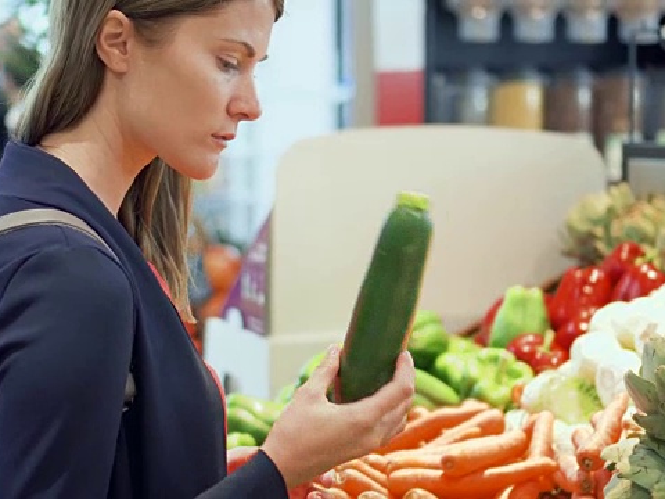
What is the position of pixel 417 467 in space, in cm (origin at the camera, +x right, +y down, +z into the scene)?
(15, 38, 228)

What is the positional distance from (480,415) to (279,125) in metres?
4.98

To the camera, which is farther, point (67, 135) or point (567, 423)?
point (567, 423)

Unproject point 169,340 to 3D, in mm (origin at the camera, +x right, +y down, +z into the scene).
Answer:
(-177, 98, 1419)

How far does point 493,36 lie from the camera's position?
5.76 meters

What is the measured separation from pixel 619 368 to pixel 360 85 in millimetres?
4457

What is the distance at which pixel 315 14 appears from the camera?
23.4ft

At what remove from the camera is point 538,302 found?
3.17 m

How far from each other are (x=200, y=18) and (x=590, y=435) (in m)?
1.10

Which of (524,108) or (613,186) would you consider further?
(524,108)

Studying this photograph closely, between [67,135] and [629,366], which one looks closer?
[67,135]

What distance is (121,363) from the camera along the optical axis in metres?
1.30

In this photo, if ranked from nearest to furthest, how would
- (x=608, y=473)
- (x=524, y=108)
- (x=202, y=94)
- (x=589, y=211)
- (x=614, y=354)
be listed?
(x=202, y=94)
(x=608, y=473)
(x=614, y=354)
(x=589, y=211)
(x=524, y=108)

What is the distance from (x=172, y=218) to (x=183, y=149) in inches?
14.0

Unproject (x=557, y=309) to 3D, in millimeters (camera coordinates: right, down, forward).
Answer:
(543, 145, 3170)

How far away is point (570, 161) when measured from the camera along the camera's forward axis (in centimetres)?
370

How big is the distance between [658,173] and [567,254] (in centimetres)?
35

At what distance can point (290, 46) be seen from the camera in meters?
7.22

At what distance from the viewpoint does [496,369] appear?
283cm

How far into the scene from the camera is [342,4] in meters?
6.93

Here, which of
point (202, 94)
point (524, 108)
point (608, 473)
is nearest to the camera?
point (202, 94)

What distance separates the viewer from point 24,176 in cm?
143

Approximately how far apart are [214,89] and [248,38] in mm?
72
